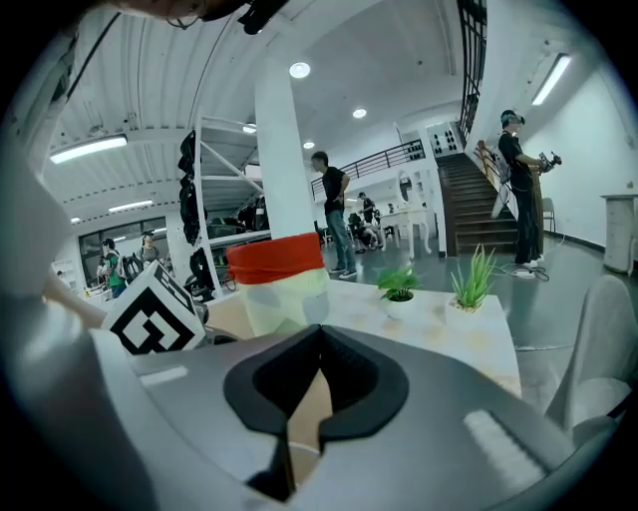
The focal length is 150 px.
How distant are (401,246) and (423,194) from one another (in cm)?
181.0

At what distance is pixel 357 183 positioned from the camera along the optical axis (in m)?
6.283

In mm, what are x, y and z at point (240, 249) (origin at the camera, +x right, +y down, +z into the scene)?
(-130, -4, 221)

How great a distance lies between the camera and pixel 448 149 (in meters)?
4.565

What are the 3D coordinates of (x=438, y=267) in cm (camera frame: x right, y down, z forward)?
(144.1, 20.6, 161.0)

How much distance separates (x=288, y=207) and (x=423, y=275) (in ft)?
5.223

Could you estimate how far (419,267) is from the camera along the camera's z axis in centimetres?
178.4

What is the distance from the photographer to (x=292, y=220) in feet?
3.283

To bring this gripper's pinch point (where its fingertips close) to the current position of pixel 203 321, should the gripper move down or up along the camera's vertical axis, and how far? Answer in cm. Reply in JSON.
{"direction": "down", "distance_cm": 3.0}

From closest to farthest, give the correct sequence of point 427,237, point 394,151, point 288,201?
point 288,201 → point 427,237 → point 394,151

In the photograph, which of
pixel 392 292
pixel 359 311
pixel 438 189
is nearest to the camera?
pixel 392 292

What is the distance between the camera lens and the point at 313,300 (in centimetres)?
25.6

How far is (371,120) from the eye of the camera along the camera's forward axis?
196.04 inches

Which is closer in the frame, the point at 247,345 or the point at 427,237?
the point at 247,345

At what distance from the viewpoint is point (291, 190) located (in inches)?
38.86

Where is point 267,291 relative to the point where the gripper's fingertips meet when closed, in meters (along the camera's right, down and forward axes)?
(-0.081, 0.011, 0.119)

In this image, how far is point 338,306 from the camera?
0.359 m

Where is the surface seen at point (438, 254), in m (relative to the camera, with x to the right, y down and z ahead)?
(1.884, 0.041, 2.112)

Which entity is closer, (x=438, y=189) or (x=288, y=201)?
(x=288, y=201)

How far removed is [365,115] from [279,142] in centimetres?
656.0

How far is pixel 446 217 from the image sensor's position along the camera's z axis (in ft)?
5.773

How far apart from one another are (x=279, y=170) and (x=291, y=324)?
1.000m

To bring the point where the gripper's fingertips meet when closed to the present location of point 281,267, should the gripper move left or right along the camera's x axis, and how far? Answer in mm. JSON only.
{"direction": "left", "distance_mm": 56}

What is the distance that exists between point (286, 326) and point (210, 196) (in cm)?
141.7

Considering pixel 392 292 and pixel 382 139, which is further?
pixel 382 139

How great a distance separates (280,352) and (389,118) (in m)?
7.707

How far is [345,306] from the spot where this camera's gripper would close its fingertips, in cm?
26.5
